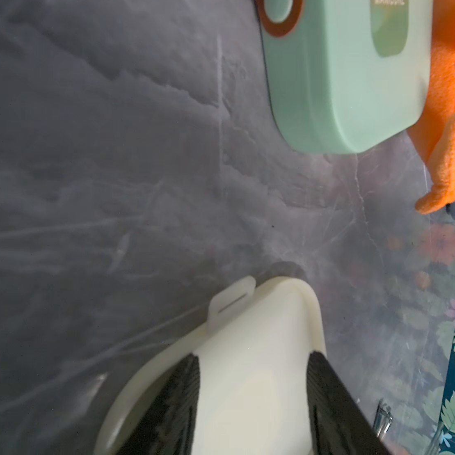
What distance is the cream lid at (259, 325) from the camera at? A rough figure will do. 12 centimetres
